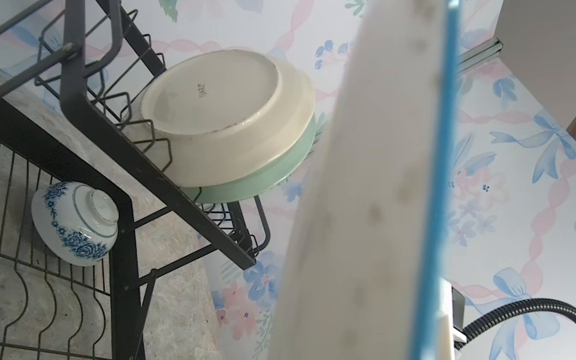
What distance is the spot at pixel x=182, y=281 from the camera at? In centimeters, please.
71.3
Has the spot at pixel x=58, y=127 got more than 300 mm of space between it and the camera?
yes
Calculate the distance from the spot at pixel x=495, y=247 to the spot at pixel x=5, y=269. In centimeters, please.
86.8
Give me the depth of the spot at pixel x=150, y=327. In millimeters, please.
536
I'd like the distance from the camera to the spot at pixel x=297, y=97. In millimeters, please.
315
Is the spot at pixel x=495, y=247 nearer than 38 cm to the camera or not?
no
